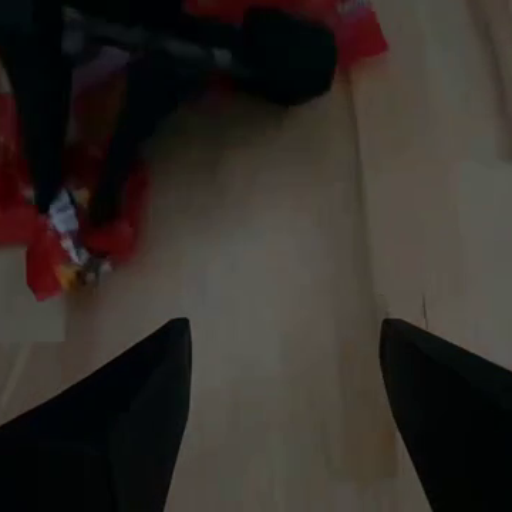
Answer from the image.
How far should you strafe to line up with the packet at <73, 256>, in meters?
0.085 m to the left to line up with the packet at <73, 256>.
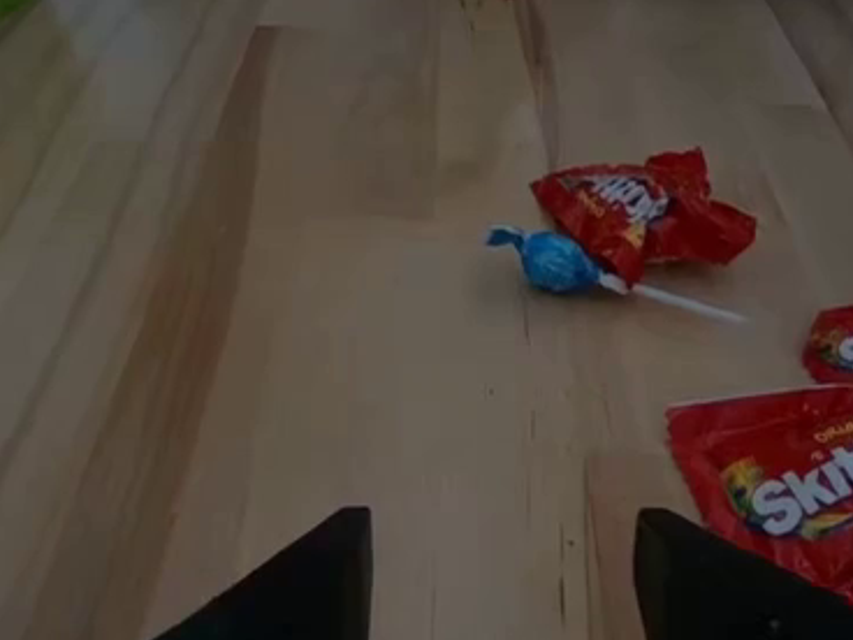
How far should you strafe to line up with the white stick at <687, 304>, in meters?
0.073 m to the right to line up with the white stick at <687, 304>.
